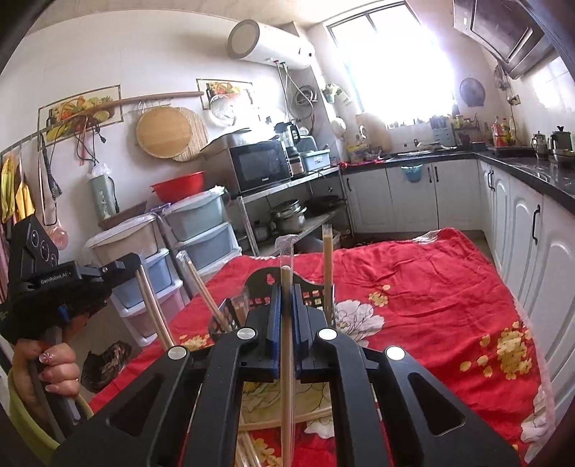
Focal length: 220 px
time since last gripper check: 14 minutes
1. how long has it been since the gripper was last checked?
14 minutes
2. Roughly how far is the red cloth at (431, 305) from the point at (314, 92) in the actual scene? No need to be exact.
About 2.3 metres
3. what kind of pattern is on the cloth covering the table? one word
floral
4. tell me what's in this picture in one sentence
a black gripper is over a table with a red cloth and some wooden sticks in a kitchen, with a hand holding another black device on the left.
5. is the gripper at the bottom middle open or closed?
mostly closed, just a narrow gap
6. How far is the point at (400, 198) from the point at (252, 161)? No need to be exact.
About 1.2 metres
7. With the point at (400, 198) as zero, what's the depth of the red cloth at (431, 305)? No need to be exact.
About -1.3 metres
